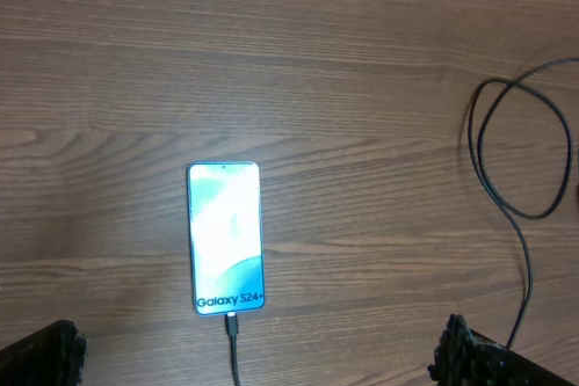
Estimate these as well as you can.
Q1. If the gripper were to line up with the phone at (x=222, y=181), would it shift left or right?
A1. left

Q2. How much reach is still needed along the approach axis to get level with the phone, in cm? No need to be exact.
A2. 30 cm

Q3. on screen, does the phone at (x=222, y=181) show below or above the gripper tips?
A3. above

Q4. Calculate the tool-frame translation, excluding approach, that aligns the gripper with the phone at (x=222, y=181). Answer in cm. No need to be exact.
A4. left by 5 cm, down by 8 cm

